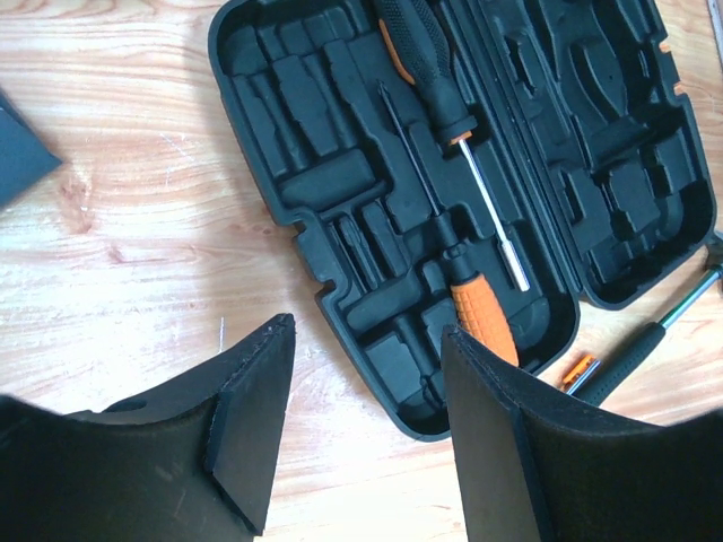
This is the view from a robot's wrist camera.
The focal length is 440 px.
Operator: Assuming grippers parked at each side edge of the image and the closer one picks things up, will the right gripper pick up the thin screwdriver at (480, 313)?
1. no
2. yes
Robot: 2
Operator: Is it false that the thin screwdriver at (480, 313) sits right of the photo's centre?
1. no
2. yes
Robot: 1
